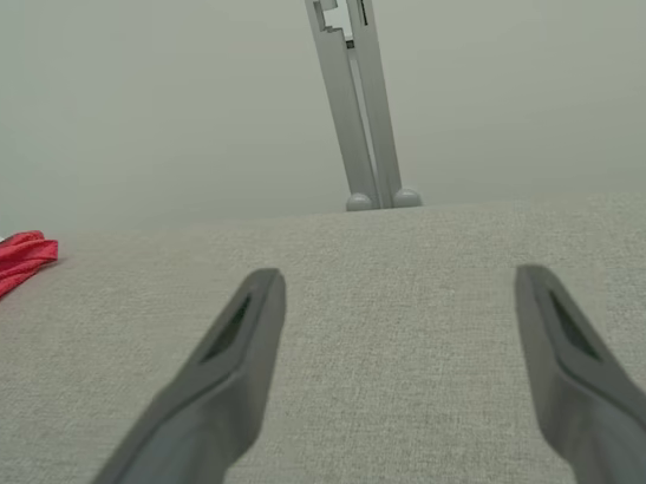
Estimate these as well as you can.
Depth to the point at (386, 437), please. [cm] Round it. 27
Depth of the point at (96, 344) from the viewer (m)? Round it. 0.39
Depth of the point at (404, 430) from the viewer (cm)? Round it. 27
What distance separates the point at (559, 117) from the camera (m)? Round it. 0.70
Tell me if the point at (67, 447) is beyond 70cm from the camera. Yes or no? No
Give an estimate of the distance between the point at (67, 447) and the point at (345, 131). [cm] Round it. 56
